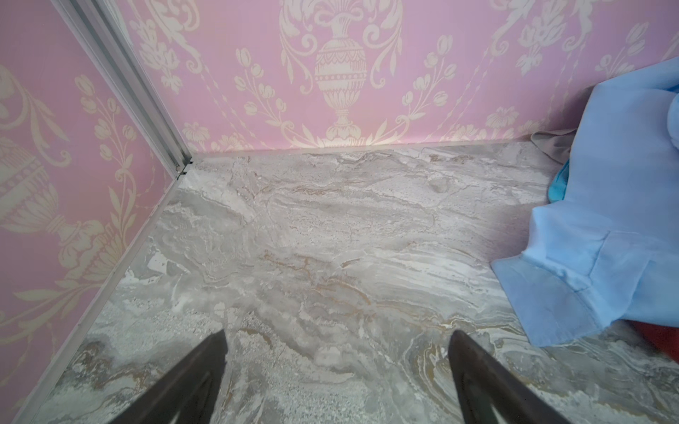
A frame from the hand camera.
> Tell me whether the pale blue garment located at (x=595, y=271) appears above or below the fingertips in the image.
The pale blue garment located at (x=595, y=271) appears above the fingertips in the image.
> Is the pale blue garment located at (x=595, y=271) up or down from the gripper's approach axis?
Go down.
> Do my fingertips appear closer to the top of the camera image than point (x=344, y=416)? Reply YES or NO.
YES.
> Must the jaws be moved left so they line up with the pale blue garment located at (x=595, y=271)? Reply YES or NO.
NO
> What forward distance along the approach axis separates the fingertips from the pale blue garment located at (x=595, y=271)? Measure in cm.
10.1 centimeters in the pointing direction.
